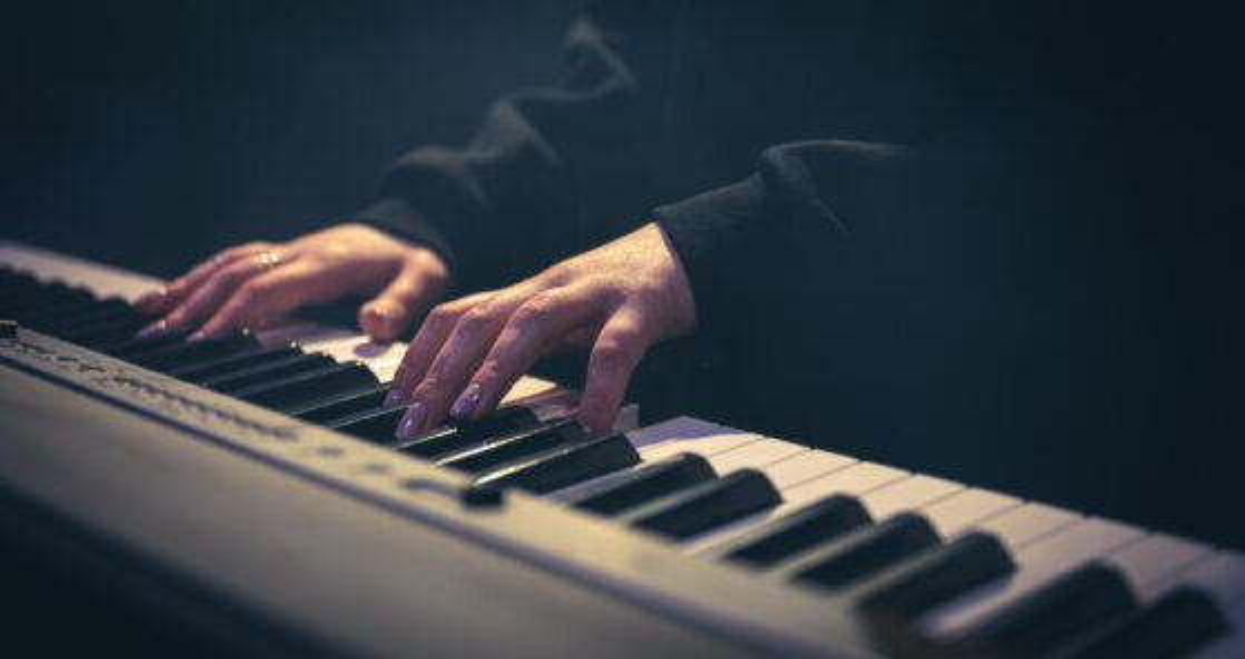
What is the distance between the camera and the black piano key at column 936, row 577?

68.8 centimetres.

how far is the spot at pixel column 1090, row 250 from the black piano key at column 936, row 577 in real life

39.2 centimetres.

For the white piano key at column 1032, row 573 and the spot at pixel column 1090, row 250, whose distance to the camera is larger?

The spot at pixel column 1090, row 250.

